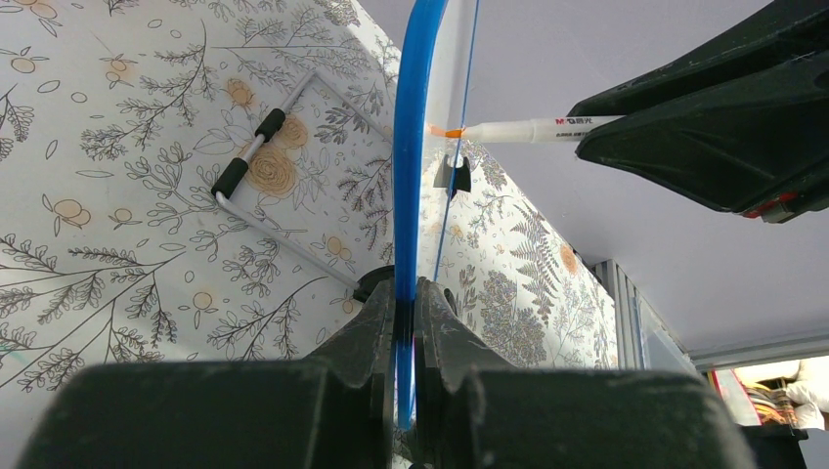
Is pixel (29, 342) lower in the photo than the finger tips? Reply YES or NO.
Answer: YES
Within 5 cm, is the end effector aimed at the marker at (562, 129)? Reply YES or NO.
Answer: NO
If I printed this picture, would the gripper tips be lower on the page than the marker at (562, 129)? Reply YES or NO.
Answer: YES
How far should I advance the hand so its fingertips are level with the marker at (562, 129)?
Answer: 2.4 in
